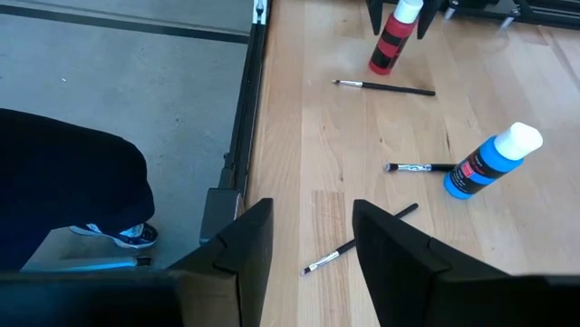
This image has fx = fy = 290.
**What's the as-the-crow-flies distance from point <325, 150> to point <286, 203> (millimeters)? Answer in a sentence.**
A straight line from point <325, 150> to point <286, 203> would be 80 mm long.

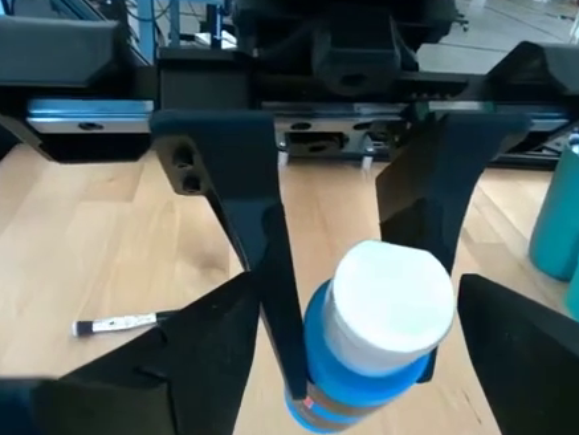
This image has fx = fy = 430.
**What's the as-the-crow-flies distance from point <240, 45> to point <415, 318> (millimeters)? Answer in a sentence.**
A straight line from point <240, 45> to point <415, 318> would be 84 mm long.

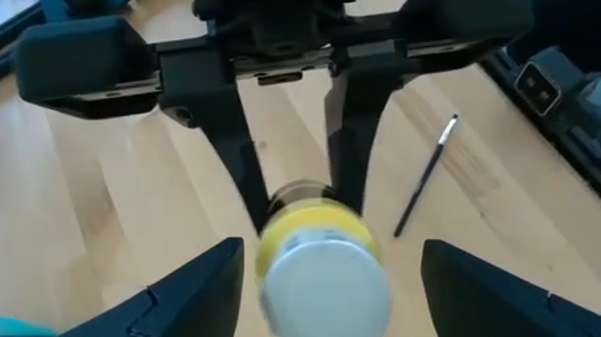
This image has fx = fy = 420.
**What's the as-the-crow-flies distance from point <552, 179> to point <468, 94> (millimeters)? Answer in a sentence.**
A straight line from point <552, 179> to point <468, 94> would be 116 mm long.

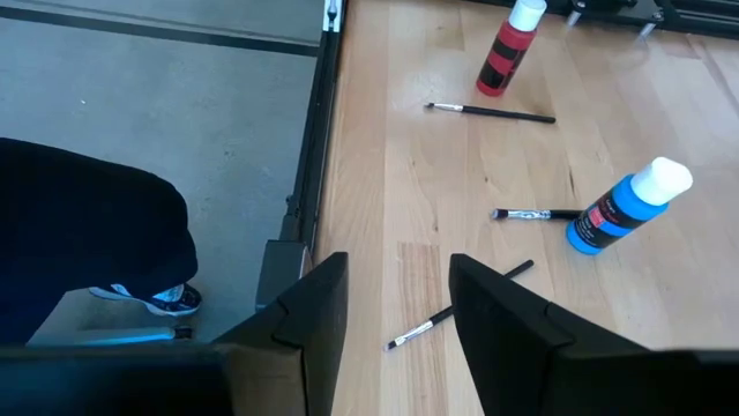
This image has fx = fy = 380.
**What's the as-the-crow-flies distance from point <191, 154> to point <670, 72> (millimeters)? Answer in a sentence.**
A straight line from point <191, 154> to point <670, 72> would be 1327 mm long.

